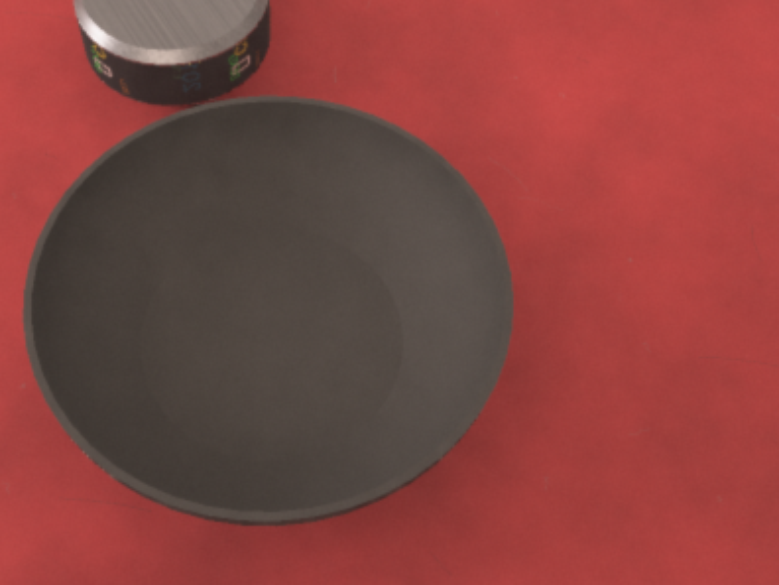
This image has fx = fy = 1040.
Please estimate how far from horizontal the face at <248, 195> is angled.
37 degrees
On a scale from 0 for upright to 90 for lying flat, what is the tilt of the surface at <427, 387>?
53 degrees
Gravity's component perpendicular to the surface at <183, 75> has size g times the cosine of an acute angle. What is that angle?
90 degrees
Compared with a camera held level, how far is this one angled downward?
59 degrees
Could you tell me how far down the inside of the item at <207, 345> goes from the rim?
4 centimetres
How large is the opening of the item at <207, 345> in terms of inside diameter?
16 centimetres
